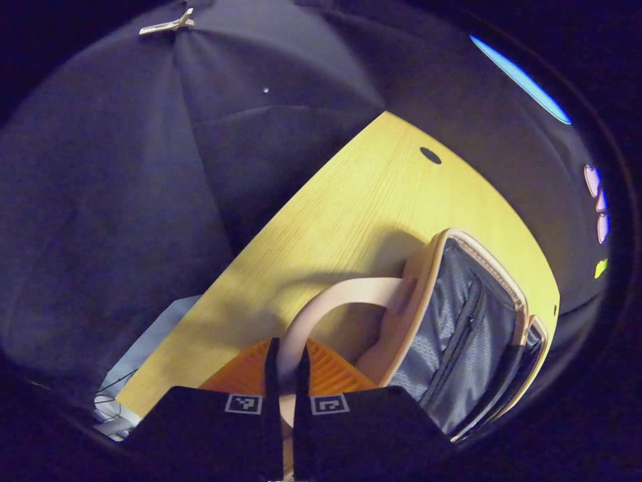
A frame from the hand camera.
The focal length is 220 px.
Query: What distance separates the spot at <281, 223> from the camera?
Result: Measured from the camera, the spot at <281, 223> is 222 mm away.
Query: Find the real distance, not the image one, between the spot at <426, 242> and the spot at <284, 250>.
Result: A straight line from the spot at <426, 242> to the spot at <284, 250> would be 191 mm long.
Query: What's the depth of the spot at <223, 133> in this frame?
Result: The camera sees the spot at <223, 133> at a depth of 337 mm.
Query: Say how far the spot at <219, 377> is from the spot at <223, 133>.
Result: The real-world distance between the spot at <219, 377> and the spot at <223, 133> is approximately 434 mm.
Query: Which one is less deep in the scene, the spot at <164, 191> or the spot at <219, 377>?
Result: Looking at the spot at <164, 191> and the spot at <219, 377>, the camera sits closer to the spot at <219, 377>.
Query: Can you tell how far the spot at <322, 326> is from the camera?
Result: The camera is separated from the spot at <322, 326> by 175 mm.
